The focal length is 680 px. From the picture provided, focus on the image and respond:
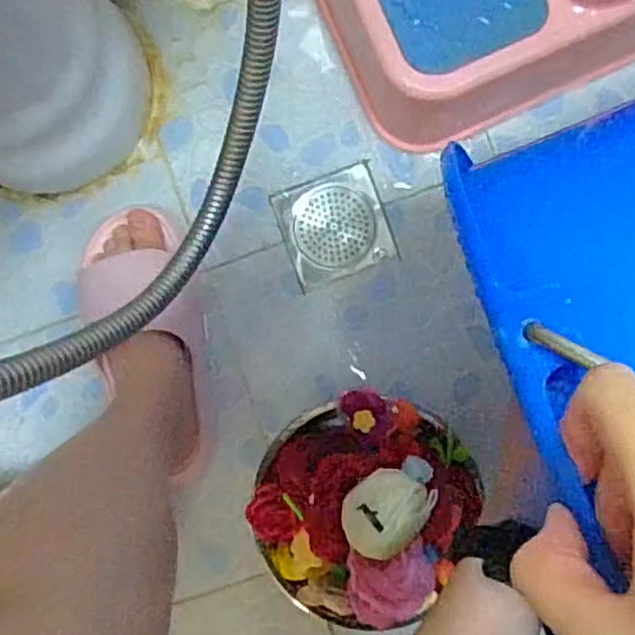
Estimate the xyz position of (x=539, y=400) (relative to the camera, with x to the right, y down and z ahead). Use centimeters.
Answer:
(7.5, 2.8, 23.1)

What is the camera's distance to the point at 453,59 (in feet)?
1.711

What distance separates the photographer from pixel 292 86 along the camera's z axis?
2.111ft

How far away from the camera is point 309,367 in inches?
26.47

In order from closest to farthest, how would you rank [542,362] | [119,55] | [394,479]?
[542,362], [394,479], [119,55]

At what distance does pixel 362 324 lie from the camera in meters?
0.671

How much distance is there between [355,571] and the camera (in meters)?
0.515

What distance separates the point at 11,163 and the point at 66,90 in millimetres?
105

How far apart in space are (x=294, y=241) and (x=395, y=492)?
0.273 meters

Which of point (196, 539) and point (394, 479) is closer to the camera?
point (394, 479)

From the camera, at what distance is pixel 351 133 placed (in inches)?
25.87

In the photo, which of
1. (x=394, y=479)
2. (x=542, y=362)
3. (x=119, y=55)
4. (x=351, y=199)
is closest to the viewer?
(x=542, y=362)

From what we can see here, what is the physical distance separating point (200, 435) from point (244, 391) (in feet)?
0.190

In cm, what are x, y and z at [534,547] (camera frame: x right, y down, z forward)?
(6.8, 7.2, 21.4)

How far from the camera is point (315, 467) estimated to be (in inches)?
21.53

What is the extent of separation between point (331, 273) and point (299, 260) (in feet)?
0.112

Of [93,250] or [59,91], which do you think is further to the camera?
[93,250]

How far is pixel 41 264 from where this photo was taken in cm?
67.5

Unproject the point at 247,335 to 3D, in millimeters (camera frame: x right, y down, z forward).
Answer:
(-68, 18, 661)

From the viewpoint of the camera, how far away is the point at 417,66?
1.721 feet

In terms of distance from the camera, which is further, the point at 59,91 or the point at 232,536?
the point at 232,536

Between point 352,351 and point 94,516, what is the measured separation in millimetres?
337

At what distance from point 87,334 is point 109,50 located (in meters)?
0.377
